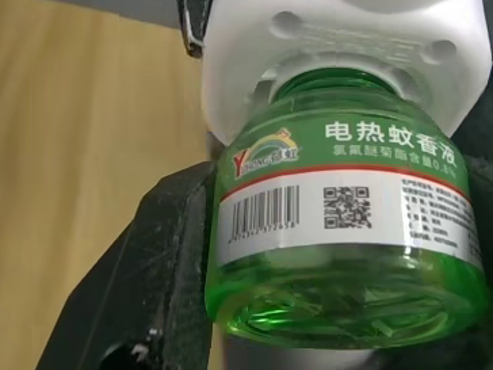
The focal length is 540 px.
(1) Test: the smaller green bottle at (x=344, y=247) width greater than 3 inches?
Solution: Nope
